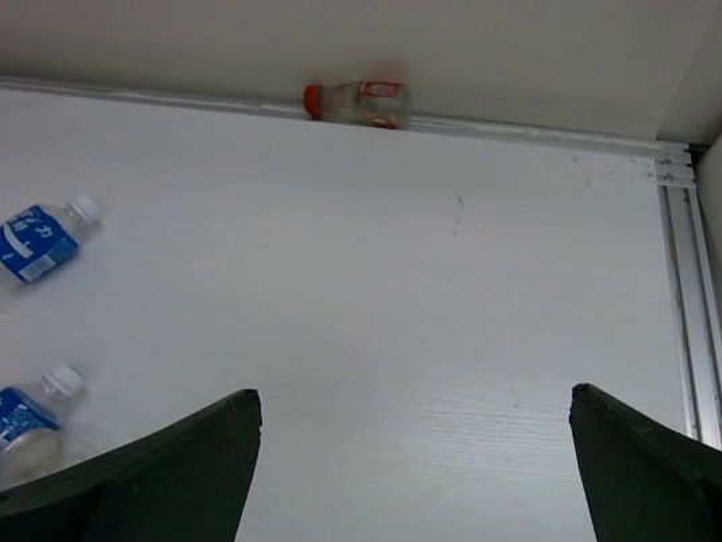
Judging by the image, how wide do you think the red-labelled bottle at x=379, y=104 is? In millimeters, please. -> about 54 mm
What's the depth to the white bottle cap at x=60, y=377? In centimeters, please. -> about 50.5 cm
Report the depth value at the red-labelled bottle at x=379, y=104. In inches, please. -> about 28.6 in
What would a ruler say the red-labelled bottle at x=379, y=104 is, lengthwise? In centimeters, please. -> about 15.1 cm
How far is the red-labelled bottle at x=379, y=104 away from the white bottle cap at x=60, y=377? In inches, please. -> about 19.8 in
